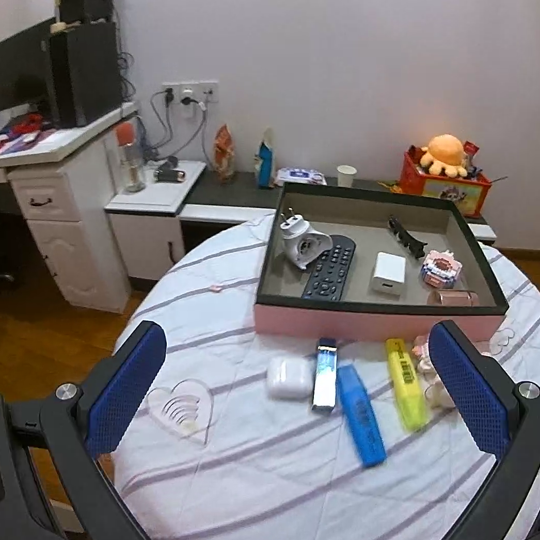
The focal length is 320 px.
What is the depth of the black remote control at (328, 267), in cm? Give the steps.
Physical size: about 4.6 cm
Edges: (311, 263), (347, 273)
Size in the image = sqrt((347 - 311)^2 + (273 - 263)^2) = 37 px
Distance = focal length * physical size / size in the image = 320 * 4.6 / 37 = 39.8 cm
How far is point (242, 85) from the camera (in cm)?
112.8
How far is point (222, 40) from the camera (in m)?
1.023
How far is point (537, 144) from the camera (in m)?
1.158
